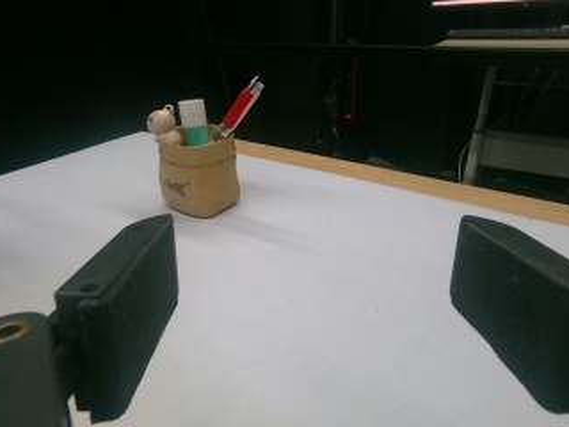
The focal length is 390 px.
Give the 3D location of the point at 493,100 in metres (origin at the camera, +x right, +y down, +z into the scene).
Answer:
(0.923, -0.500, 1.730)

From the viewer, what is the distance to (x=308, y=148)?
5.479 feet

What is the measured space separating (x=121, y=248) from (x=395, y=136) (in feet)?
6.666

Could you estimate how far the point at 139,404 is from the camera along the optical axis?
0.204 metres

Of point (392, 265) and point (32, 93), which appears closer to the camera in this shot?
point (392, 265)

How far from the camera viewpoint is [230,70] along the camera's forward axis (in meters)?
1.508

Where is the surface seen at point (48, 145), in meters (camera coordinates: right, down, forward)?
(-0.737, -0.214, 1.179)

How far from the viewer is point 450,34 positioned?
1.318 meters

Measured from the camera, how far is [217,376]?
221 mm

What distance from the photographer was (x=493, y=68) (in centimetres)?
142.8

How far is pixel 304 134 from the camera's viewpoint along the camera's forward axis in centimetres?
164.2

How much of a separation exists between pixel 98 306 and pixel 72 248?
32.8cm

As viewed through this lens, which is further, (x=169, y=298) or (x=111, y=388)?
(x=169, y=298)

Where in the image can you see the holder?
(198,180)

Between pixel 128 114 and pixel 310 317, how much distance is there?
133.8 centimetres

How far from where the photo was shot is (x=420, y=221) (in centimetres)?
37.9

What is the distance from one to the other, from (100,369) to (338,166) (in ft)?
1.702
